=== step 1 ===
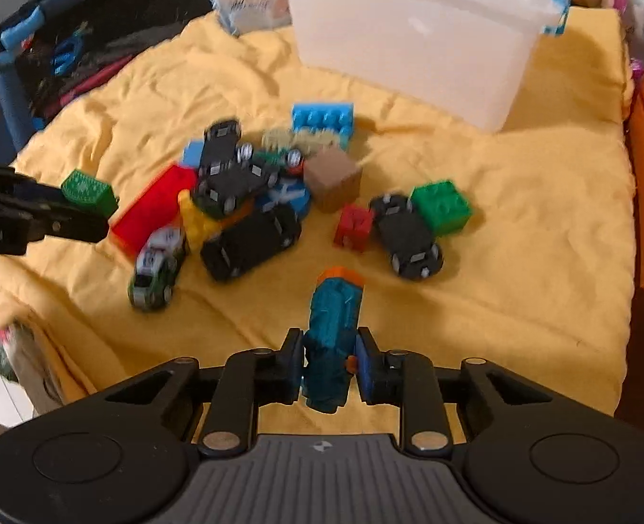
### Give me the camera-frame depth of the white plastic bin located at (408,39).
Approx. 25.8 centimeters.

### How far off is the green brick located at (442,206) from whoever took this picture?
Approx. 21.6 centimeters.

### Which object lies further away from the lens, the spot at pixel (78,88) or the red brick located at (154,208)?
The spot at pixel (78,88).

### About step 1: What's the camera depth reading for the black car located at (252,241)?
Approx. 21.5 centimeters.

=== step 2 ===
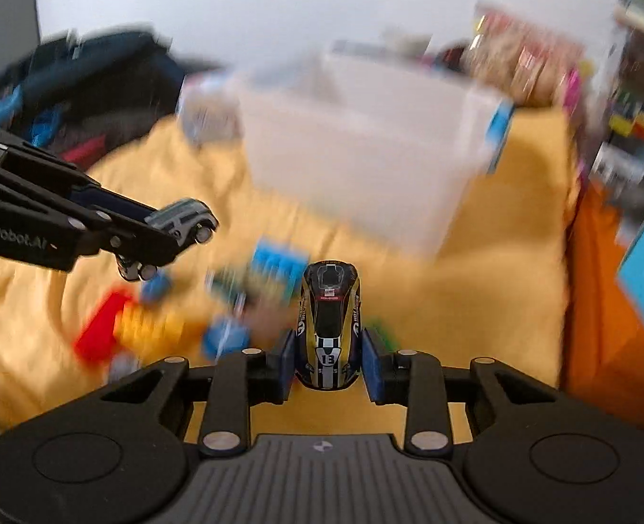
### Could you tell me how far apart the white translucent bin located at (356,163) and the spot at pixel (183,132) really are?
Approx. 33.4 centimeters.

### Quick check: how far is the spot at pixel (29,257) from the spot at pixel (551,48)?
Approx. 70.4 centimeters.

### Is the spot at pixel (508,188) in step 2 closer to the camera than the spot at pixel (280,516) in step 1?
Nope.

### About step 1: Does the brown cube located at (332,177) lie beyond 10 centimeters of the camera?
Yep.

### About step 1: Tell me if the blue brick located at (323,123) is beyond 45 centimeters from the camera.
Nope.

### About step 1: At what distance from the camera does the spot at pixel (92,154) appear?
Approx. 29.0 centimeters.

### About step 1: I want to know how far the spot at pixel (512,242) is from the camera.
Approx. 21.7 centimeters.

